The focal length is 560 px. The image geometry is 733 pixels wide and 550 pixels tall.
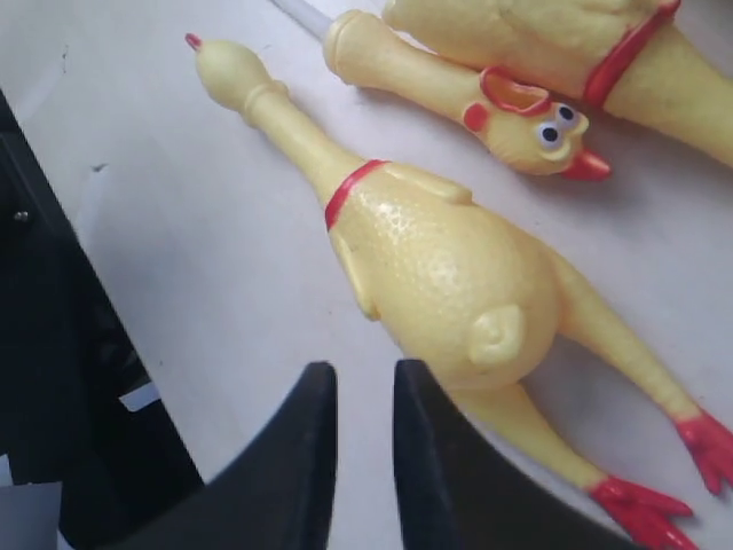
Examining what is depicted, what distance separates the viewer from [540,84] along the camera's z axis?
0.854ft

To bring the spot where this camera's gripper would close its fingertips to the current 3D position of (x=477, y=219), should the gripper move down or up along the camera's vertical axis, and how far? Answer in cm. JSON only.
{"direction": "up", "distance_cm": 4.6}

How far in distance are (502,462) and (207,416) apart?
0.33 metres

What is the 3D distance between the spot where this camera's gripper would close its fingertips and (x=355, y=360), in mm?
213

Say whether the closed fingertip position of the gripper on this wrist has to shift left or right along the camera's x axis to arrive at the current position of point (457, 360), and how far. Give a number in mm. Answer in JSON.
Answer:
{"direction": "right", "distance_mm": 40}

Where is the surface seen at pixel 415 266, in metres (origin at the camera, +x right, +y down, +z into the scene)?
(0.023, 0.007, 0.250)

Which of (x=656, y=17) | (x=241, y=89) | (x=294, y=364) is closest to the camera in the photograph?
(x=656, y=17)

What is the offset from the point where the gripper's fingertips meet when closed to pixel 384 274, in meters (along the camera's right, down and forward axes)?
(0.010, -0.021, 0.143)

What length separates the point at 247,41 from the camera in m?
0.39

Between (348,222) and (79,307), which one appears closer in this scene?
(348,222)

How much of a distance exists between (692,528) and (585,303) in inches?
4.37

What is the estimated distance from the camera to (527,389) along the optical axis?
11.38 inches

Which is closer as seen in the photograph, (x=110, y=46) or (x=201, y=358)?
(x=201, y=358)

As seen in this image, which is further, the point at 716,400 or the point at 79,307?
the point at 79,307

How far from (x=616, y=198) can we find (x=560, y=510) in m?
0.25

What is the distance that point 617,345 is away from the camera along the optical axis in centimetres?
25.8

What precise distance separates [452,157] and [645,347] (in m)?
0.14

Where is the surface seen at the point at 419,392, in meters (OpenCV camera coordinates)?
(0.010, 0.025, 0.099)

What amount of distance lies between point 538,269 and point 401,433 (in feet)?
0.50

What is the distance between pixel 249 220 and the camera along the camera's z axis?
37.2cm

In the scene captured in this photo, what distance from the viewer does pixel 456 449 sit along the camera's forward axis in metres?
0.08

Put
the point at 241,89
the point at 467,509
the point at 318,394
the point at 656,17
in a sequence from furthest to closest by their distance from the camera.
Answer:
the point at 241,89, the point at 656,17, the point at 318,394, the point at 467,509

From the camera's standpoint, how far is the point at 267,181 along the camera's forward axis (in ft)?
1.21

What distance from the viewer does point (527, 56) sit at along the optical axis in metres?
0.25

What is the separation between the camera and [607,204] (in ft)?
0.93

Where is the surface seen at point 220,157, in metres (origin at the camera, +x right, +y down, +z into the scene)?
(-0.098, -0.064, 0.387)

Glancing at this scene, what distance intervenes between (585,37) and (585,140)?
7.2cm
